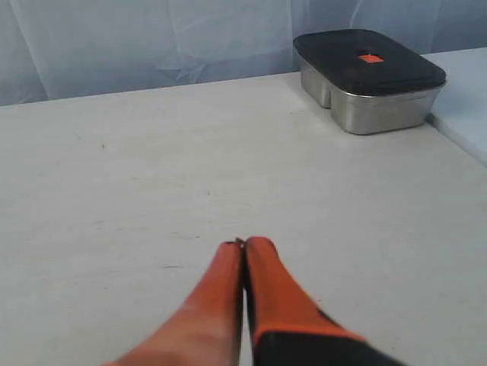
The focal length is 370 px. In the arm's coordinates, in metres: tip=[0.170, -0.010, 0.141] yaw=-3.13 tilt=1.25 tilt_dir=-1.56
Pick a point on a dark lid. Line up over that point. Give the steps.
Dark lid: at (365, 76)
Where the gripper would land: below the image
Error right in the image ≈ 0.164 m
Error up in the image ≈ 0.386 m
Image right, in the arm's axes = (cos(yaw), sin(yaw)) = (cos(-3.13), sin(-3.13)) = (-1.000, -0.012)
Image up, in the arm's axes = (-sin(yaw), cos(yaw)) = (0.012, -1.000)
Move = error right × image right + error up × image up = 0.164 × (-1.000, -0.012) + 0.386 × (0.012, -1.000) = (-0.159, -0.388) m
Target = tip + move = (0.170, -0.010) + (-0.159, -0.388) = (0.011, -0.398) m
Distance to move = √((-0.159)² + (-0.388)²) = 0.419 m
Lined up before the move (within 0.02 m)? 0.419 ≥ 0.02, so no
